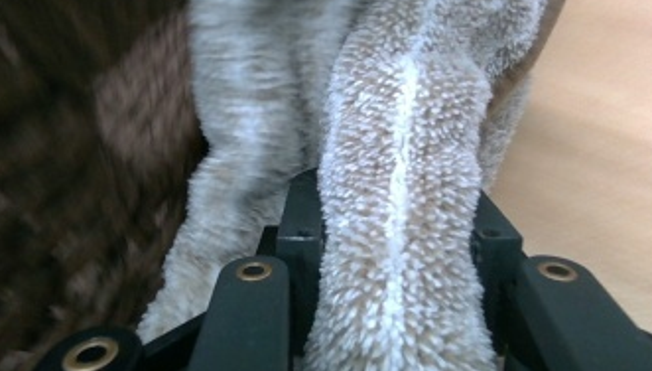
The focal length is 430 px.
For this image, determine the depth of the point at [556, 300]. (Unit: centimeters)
about 6.3 cm
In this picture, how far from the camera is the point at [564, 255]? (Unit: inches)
about 5.2 in
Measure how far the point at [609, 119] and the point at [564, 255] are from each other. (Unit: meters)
about 0.060 m
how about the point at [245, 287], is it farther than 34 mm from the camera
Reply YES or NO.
YES
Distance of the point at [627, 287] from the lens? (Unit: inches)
about 4.9 in
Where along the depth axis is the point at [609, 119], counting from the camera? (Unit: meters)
about 0.154 m
